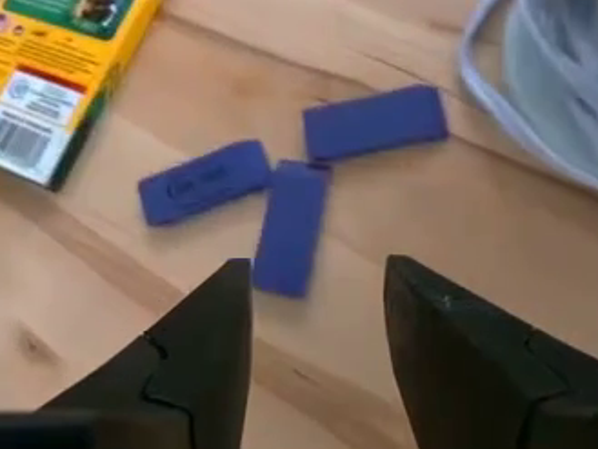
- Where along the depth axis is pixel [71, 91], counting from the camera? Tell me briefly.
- Approximately 24.0 cm.
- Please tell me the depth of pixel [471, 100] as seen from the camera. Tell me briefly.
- 21.9 cm or so.
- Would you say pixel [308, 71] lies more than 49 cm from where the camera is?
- no
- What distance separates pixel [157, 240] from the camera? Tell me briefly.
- I'd say 22.5 cm.
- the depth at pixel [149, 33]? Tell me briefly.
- It's roughly 25.2 cm from the lens.
